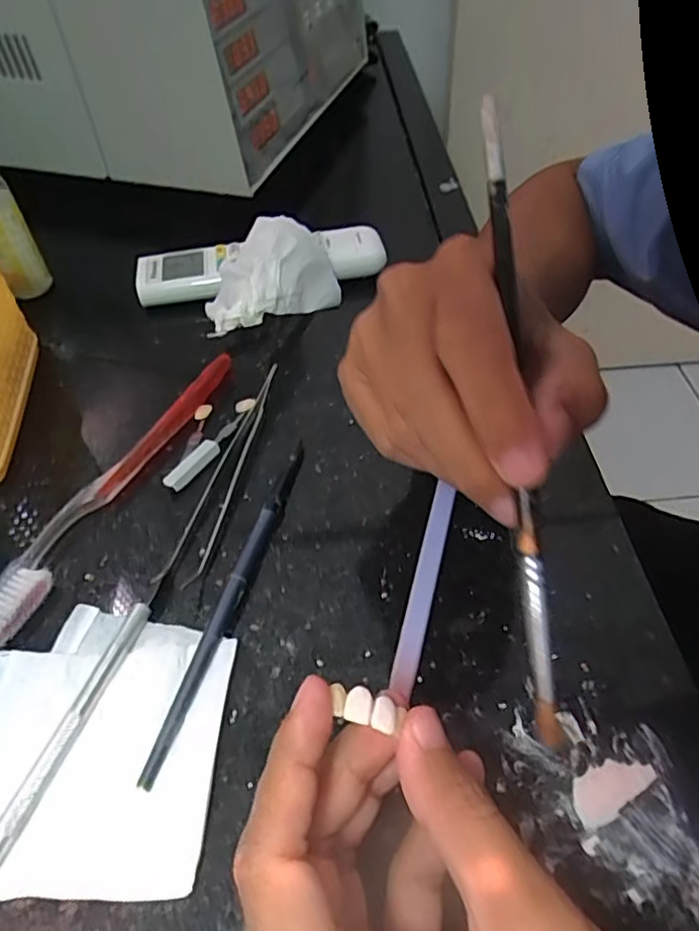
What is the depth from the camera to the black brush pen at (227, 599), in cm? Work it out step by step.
Opposite edges: (302, 446), (145, 791)
Physical size across the line of sight ≈ 16.3 cm
Size in pixels = √((302 - 145)² + (791 - 446)²) = 379 px
Focal length ≈ 610 px
Depth = focal length · physical size / size in pixels = 610 · 16.3 / 379 = 26.2 cm
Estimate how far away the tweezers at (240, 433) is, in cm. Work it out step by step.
Opposite edges: (277, 368), (159, 589)
Physical size across the line of sight ≈ 12.6 cm
Size in pixels = √((277 - 159)² + (589 - 368)²) = 251 px
Depth = focal length · physical size / size in pixels = 610 · 12.6 / 251 = 30.6 cm
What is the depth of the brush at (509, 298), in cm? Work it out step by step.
Opposite edges: (488, 96), (550, 747)
Physical size across the line of sight ≈ 18.8 cm
Size in pixels = √((550 - 488)² + (747 - 96)²) = 654 px
Depth = focal length · physical size / size in pixels = 610 · 18.8 / 654 = 17.5 cm
